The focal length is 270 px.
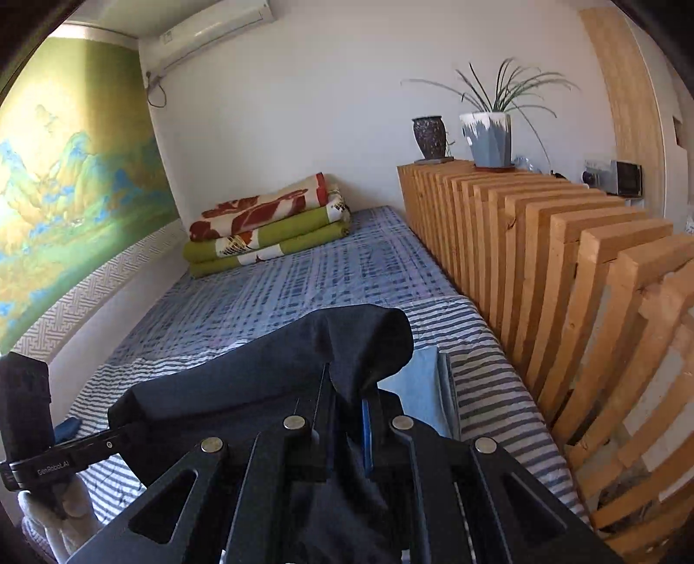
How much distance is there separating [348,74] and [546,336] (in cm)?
165.5

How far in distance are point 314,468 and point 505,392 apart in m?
0.371

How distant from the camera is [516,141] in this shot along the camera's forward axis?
1.273m

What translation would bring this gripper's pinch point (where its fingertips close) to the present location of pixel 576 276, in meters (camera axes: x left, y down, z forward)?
(-0.241, -0.066, 0.085)

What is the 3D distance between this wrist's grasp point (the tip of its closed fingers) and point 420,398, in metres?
0.215

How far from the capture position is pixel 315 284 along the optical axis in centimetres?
83.8

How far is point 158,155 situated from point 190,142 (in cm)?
23.5

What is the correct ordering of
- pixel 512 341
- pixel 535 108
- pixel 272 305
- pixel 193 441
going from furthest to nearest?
1. pixel 535 108
2. pixel 272 305
3. pixel 512 341
4. pixel 193 441

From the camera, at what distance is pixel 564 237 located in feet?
0.719

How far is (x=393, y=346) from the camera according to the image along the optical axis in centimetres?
12.8

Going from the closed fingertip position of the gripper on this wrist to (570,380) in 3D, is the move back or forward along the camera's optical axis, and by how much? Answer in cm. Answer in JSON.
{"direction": "forward", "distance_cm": 12.5}

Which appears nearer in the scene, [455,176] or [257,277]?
[455,176]

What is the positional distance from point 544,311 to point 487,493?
1.104 ft

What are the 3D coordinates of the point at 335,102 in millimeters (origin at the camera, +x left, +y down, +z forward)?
(99, -1165, 1236)

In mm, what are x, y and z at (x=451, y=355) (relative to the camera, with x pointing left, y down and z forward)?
(-172, 90, 438)

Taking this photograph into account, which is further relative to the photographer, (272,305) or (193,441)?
(272,305)

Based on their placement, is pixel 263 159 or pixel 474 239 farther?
pixel 263 159

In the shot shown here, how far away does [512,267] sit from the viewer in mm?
367

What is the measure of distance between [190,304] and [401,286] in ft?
2.948

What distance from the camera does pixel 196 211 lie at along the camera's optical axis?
4.862 ft

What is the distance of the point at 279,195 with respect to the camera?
1.265 metres

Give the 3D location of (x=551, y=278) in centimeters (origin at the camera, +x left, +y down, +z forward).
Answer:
(-24.9, -3.1, 26.9)

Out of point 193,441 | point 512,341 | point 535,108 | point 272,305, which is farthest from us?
point 535,108

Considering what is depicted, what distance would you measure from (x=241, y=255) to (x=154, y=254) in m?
0.595

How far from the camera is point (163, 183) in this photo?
1.258 m

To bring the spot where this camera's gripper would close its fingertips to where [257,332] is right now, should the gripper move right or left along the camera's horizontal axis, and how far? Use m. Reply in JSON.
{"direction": "left", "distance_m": 0.255}

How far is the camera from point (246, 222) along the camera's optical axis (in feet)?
3.768
